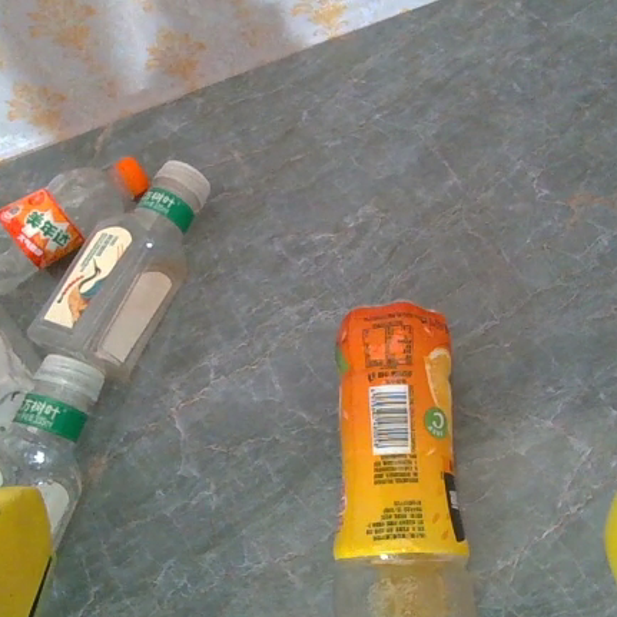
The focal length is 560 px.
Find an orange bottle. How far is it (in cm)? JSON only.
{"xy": [397, 450], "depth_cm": 26.0}
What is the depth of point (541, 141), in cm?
40.2
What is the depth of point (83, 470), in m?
0.363
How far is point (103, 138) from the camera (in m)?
0.534
